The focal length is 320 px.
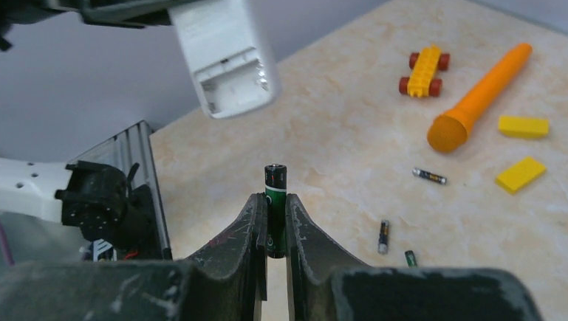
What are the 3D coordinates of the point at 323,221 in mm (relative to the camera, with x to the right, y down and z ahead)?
(53, 82, 436)

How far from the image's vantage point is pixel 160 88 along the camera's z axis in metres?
0.702

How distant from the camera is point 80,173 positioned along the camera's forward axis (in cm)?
42.0

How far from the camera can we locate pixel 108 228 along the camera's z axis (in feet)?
1.414

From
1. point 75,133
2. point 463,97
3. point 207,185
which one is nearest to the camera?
point 463,97

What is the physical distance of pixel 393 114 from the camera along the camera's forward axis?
1.674 ft

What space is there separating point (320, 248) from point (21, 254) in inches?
28.16

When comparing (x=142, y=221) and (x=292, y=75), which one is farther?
(x=292, y=75)

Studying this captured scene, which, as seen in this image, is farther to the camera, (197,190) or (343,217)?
(197,190)

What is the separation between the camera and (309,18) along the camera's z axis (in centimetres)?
73.3

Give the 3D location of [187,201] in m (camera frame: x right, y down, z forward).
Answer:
(-0.162, 0.069, 0.538)

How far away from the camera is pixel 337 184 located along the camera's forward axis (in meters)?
0.464

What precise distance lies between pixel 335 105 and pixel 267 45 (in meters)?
0.395

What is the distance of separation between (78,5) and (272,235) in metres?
0.175

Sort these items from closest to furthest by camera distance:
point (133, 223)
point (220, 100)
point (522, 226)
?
point (220, 100) → point (522, 226) → point (133, 223)

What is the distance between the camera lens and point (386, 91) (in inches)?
21.48

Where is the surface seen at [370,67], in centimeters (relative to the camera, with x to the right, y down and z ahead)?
(16.3, -17.5, 59.8)

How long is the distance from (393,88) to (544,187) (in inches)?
10.38

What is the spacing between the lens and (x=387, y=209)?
0.416 m

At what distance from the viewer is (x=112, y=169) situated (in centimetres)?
44.8

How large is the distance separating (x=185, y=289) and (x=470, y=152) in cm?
47.4

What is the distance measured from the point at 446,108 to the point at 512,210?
18.4cm

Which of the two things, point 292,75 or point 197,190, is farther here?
point 292,75
